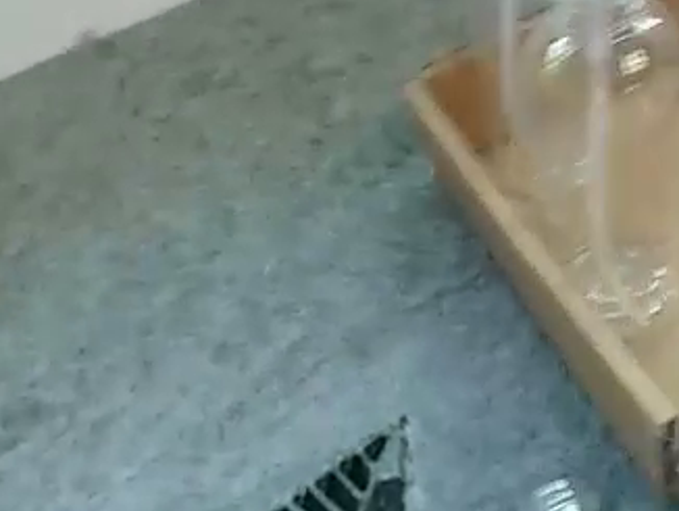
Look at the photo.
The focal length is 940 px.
Estimate how far from the lens the surface at (330, 226) is.
0.331 metres
Depth estimate for the surface at (309, 61), please.
0.395 metres
How long would a straight line from the surface at (219, 391) to the surface at (482, 434) be?
0.087 metres
I need the actual distance from the surface at (309, 61) to the surface at (126, 318), not the on-screen one.
0.134 metres
How far is the surface at (532, 211) from where the picture was taken?
0.299 metres
Now determine: the surface at (126, 318) or the surface at (571, 499), which is farther from the camera?
The surface at (126, 318)
Depth estimate for the surface at (482, 434), please.
0.260 metres
Report the depth value at the surface at (219, 391).
0.299 metres
